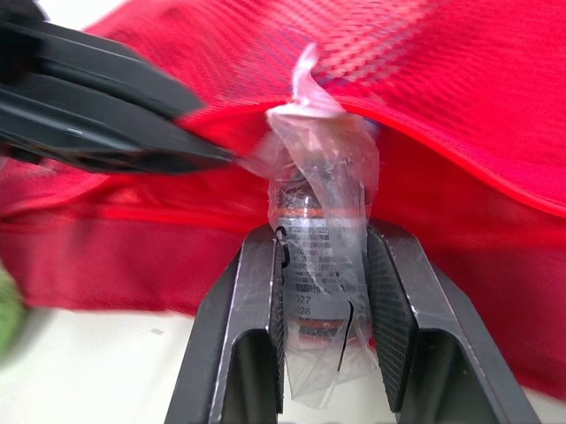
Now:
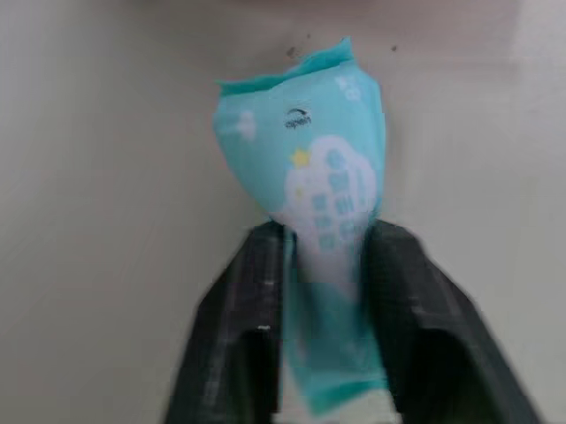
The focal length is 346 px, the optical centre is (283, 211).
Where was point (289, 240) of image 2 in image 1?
moved
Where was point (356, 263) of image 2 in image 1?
moved
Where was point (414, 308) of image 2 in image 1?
on the gripper
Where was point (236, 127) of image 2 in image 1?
moved
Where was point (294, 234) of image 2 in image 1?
moved
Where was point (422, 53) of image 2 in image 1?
out of view
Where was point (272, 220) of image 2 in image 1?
moved
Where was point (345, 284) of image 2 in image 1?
moved
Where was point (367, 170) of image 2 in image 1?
moved
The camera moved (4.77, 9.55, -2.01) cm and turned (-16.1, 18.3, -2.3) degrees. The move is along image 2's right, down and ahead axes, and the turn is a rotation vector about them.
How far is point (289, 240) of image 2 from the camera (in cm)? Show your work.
Same point in image 1: it moved, so can't triangulate
Depth ≈ 8.3 cm
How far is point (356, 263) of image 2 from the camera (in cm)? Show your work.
Same point in image 1: it moved, so can't triangulate
Depth ≈ 8.2 cm
